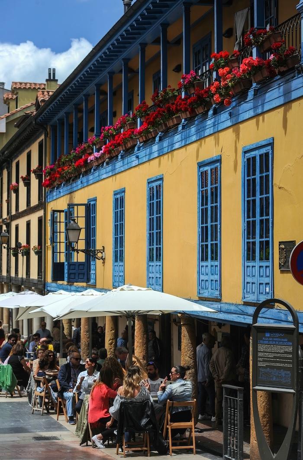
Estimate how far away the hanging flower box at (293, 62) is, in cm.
1104.7
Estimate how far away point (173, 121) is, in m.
15.906
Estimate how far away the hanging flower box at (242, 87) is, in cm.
1257.0
